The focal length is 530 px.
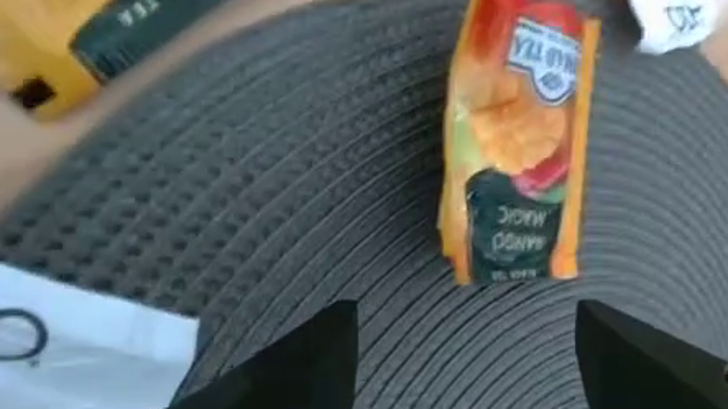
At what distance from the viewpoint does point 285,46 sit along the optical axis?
11.6 cm

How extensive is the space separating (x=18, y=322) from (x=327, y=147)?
0.065m

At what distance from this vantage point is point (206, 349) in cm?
10.8

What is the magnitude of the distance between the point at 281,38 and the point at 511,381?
0.357 feet

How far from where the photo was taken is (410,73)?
13.0 cm

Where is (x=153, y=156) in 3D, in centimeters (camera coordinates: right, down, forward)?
(-3.9, -0.9, 10.4)

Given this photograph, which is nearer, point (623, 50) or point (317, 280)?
point (317, 280)

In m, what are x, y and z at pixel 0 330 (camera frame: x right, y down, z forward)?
(-0.057, 0.020, 0.089)

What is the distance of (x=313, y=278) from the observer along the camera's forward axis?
11.9cm

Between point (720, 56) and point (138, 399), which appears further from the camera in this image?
point (720, 56)

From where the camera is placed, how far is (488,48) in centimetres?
12.1

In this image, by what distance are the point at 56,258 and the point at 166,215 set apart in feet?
0.062

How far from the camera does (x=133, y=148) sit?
102mm

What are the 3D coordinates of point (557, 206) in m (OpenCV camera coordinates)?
(0.054, 0.000, 0.144)

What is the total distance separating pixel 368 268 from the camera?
0.410ft

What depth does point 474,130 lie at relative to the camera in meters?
0.122

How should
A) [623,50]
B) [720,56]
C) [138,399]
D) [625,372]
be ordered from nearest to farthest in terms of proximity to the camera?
[625,372] < [138,399] < [623,50] < [720,56]

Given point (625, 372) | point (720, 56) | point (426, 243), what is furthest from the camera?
point (720, 56)

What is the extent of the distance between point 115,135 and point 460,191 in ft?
0.228

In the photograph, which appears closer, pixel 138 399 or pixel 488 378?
pixel 138 399

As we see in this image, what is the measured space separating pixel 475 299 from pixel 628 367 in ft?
0.209

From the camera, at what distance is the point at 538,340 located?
5.96 inches

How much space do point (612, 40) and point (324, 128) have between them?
0.106 metres
